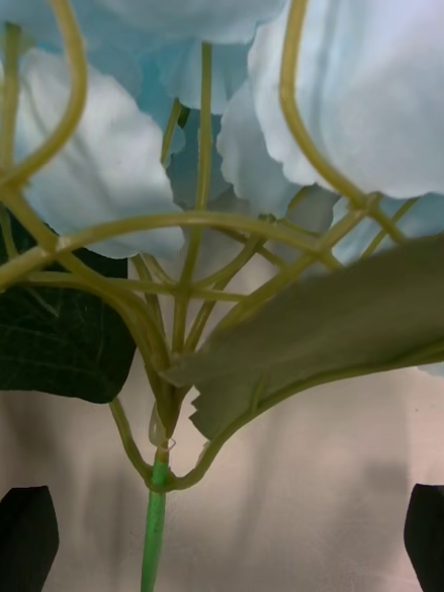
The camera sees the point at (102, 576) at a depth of 4.5 inches.
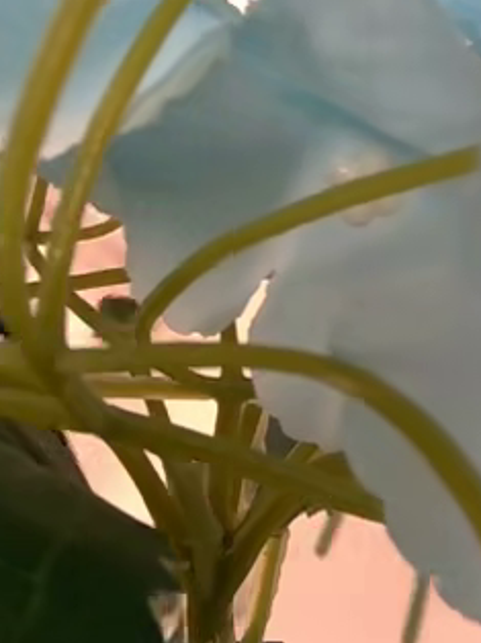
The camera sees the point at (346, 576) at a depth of 19.3 inches.
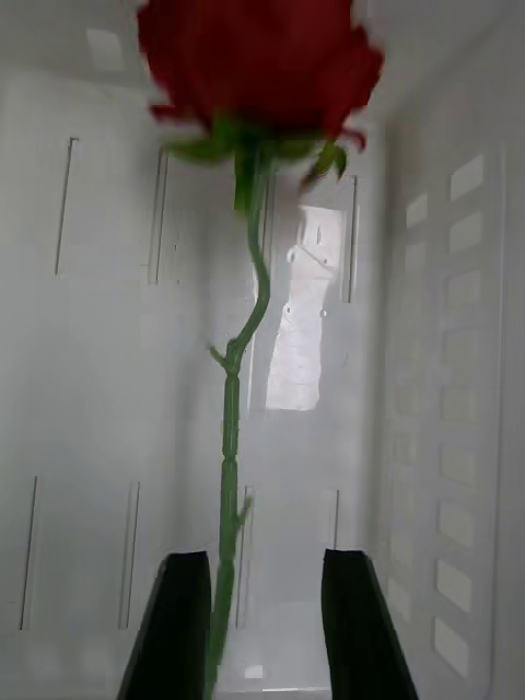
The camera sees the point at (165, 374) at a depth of 8.9 inches.
